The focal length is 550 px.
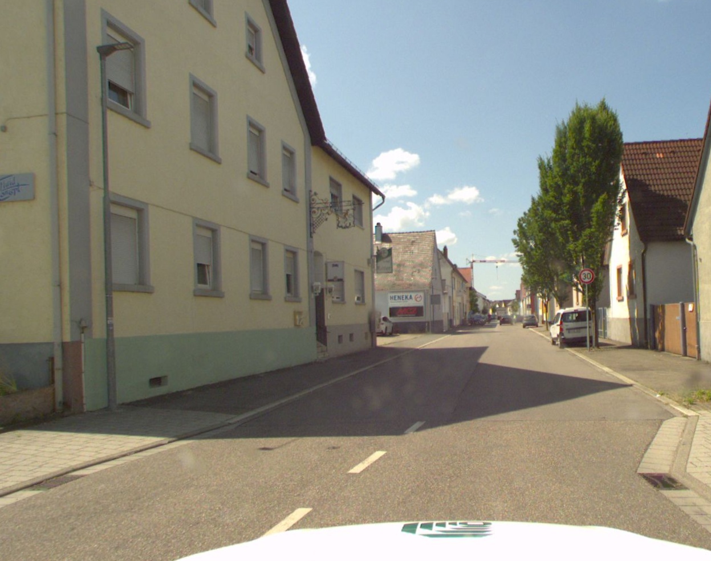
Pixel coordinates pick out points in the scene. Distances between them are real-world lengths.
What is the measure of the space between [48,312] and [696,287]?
50.8 feet

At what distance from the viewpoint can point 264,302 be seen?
55.1 ft

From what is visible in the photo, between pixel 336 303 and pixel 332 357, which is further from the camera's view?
pixel 336 303

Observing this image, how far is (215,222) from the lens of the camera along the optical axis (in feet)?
48.0

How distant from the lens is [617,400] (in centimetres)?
899

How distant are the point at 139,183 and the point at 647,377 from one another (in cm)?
1169

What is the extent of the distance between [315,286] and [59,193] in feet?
35.6

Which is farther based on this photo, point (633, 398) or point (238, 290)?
point (238, 290)

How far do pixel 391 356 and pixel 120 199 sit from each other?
13.2 meters

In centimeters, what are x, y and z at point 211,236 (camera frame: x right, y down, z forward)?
(-345, -106, 1464)

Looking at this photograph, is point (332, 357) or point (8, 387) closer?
point (8, 387)

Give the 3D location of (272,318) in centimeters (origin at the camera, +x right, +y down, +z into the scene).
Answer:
(-237, 116, 1725)

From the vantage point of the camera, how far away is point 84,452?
24.5ft

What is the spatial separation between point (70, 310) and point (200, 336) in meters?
3.83

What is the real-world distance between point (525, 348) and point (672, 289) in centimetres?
676

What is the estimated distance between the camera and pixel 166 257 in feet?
41.6

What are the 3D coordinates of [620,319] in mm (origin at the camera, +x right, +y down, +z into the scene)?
(12616, 1829, 24587)

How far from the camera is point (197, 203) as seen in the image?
13874 mm

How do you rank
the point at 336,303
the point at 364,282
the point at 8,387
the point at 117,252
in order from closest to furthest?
the point at 8,387 < the point at 117,252 < the point at 336,303 < the point at 364,282

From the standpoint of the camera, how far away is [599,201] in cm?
1979

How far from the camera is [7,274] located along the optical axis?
1040 centimetres

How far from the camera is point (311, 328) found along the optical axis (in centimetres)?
2004

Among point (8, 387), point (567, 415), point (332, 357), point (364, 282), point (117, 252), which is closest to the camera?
point (567, 415)
